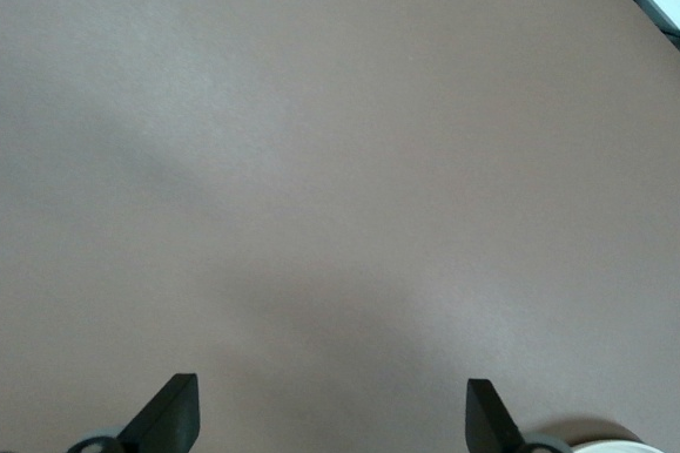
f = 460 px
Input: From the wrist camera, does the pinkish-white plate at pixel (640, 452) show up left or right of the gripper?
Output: right
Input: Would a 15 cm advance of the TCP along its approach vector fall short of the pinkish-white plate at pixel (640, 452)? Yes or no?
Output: yes
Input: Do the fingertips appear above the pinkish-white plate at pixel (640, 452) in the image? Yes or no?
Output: yes
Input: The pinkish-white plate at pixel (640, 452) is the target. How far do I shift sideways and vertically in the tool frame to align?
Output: right 24.0 cm and down 14.0 cm
